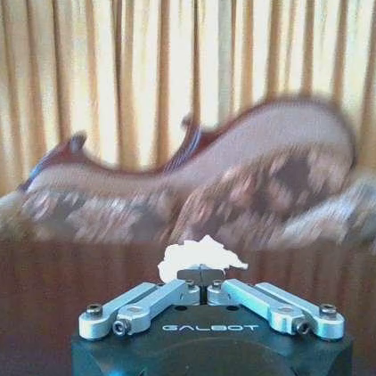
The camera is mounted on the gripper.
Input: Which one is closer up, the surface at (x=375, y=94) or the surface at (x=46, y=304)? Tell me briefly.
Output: The surface at (x=46, y=304), by the look of it.
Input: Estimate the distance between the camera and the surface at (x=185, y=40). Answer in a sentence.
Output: It's 212 centimeters away.
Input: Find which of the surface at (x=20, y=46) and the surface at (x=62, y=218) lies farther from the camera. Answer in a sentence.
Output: My answer is the surface at (x=20, y=46).
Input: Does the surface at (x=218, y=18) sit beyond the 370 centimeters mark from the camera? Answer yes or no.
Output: No
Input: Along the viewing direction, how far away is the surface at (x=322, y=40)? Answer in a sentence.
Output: It's roughly 211 centimeters from the lens.
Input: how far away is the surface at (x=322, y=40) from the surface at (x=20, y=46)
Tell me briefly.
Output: Somewhere around 186 centimeters.
